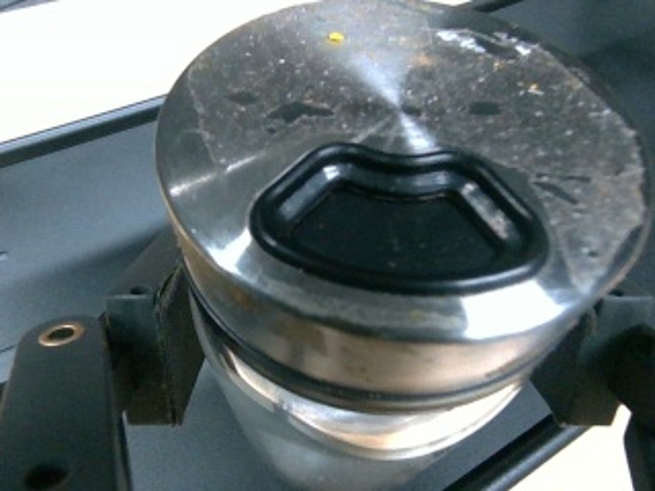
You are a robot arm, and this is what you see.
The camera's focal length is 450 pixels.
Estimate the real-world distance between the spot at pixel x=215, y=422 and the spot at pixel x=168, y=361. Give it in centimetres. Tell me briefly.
Straight line: 6.8 cm.
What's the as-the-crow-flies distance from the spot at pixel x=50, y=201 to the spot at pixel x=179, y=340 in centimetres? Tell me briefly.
14.0 cm or so.
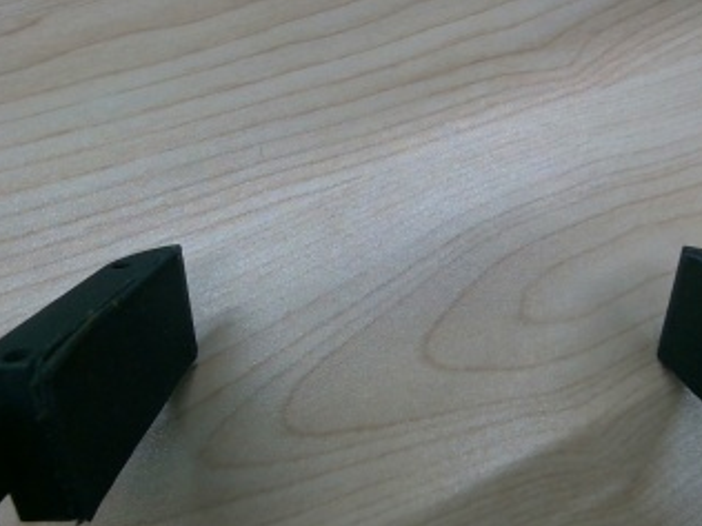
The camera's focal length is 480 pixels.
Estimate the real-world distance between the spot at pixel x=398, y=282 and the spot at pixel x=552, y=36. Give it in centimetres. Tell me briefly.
Straight line: 10.1 cm.
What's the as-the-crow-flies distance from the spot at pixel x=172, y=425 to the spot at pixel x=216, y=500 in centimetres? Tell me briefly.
2.0 cm or so.
